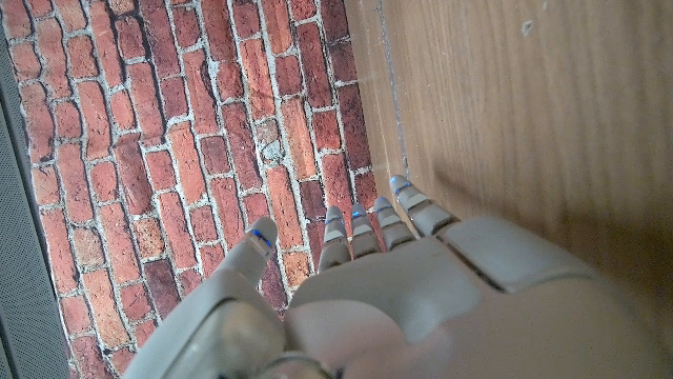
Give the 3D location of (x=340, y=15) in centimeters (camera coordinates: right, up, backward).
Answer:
(2.1, 38.4, -54.3)

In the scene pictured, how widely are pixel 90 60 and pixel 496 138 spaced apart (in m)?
0.847

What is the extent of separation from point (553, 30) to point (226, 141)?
588 millimetres

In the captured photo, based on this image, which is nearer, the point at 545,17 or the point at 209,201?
the point at 545,17

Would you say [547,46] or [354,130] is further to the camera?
[354,130]

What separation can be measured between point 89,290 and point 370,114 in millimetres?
763

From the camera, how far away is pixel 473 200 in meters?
0.156

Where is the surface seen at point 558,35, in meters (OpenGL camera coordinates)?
(0.080, 0.052, -0.082)

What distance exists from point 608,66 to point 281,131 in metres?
0.539

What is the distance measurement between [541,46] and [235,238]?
2.021 ft

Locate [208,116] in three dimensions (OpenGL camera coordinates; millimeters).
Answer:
(-293, 174, -560)

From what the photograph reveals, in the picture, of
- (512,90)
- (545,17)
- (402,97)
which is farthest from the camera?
(402,97)

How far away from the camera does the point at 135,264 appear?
57.7 cm

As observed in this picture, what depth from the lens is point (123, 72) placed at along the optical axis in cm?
56.4

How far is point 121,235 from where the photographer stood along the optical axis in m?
0.570

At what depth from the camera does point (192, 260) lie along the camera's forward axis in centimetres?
59.4

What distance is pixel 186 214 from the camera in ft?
1.906

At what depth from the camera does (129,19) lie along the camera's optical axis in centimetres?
55.4

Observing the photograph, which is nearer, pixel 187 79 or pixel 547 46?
pixel 547 46

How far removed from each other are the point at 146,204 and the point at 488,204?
0.695 metres

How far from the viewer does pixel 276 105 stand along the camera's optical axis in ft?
1.823

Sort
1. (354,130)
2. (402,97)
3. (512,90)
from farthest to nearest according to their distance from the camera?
(354,130) > (402,97) > (512,90)

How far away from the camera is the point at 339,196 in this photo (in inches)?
22.24
